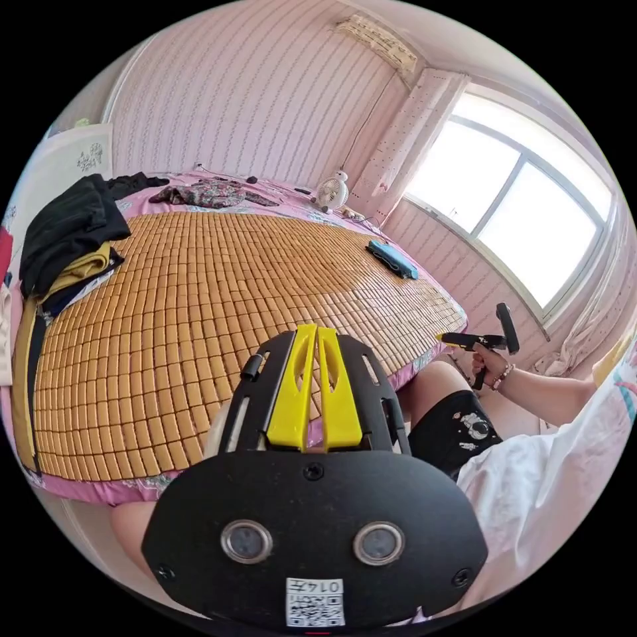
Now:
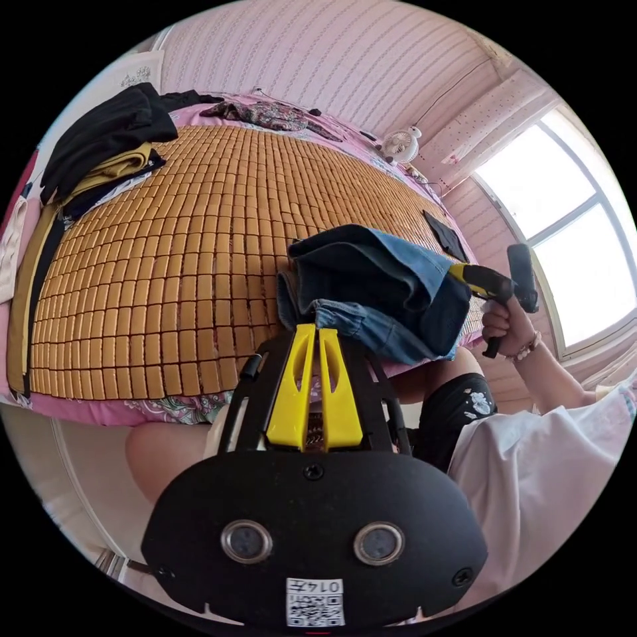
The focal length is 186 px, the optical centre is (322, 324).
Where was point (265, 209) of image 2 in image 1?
[216, 292]
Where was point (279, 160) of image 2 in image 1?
[222, 241]
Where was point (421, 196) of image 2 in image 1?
[361, 233]
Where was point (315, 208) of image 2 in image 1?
[260, 280]
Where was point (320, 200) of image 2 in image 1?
[264, 270]
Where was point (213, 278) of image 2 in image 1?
[181, 365]
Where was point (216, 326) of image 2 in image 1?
[191, 407]
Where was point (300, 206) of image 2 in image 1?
[246, 281]
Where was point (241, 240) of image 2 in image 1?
[199, 326]
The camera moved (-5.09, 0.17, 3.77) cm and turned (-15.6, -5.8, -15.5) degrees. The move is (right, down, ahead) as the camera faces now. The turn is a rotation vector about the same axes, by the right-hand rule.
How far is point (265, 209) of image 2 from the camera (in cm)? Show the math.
Same point in image 1: (216, 292)
Lens distortion: too large to triangulate
Depth by eye ≈ 33.9 cm
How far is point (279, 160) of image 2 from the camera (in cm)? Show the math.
Same point in image 1: (222, 241)
Lens distortion: too large to triangulate
Depth by eye ≈ 43.0 cm
